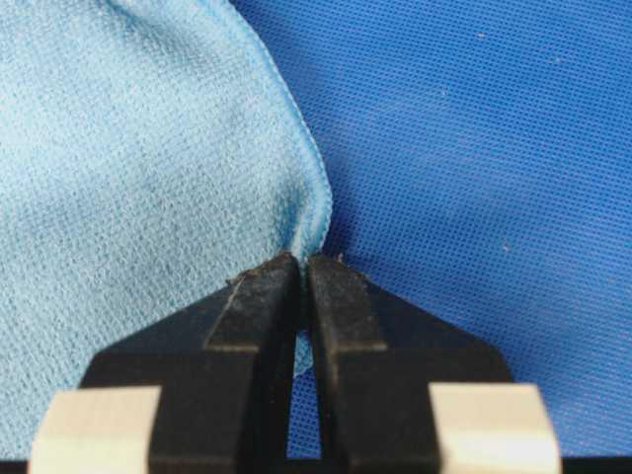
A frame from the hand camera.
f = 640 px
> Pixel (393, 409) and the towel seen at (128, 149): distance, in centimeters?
Around 10.2 cm.
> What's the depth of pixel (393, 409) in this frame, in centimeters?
It's 7.8 cm away.
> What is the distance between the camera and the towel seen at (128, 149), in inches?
It's roughly 6.0 in from the lens.
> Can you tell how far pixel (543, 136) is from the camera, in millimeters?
163 mm, roughly.
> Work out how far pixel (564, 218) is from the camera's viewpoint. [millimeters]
162 mm.
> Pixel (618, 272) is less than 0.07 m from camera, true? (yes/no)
no
